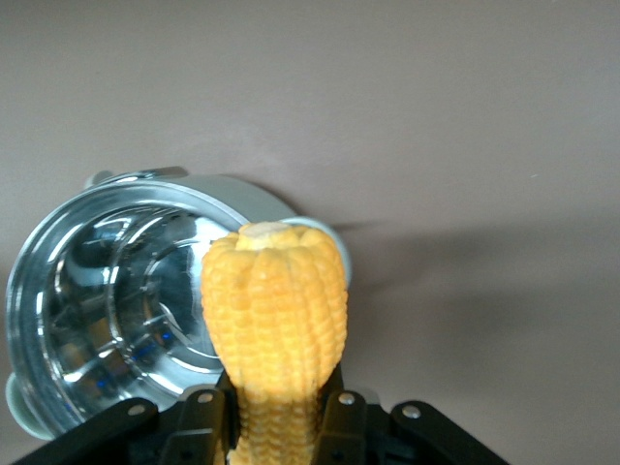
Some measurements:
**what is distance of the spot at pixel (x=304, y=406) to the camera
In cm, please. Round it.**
12 cm

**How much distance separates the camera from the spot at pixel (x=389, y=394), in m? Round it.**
0.38 m

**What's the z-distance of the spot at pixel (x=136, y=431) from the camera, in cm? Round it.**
10 cm

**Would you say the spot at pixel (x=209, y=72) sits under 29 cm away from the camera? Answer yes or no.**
no

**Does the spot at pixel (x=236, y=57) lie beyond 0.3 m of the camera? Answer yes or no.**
yes

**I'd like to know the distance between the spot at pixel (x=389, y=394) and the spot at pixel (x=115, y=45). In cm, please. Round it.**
46 cm

